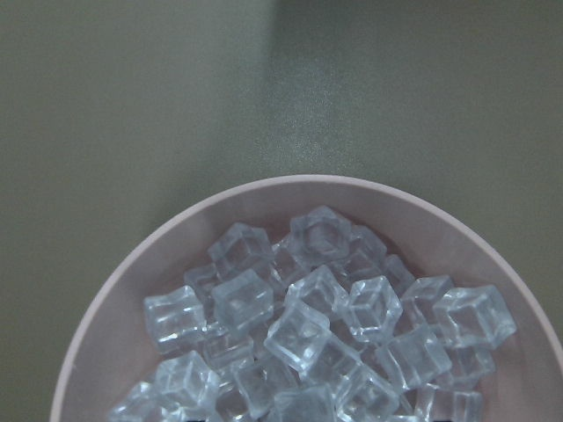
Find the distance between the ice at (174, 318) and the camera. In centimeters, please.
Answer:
about 19.6 centimeters
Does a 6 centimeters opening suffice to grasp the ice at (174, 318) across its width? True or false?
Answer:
true
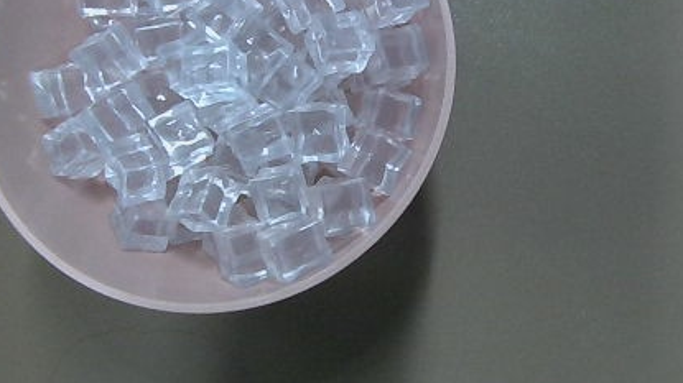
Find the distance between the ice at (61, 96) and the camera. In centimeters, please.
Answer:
about 34.5 centimeters
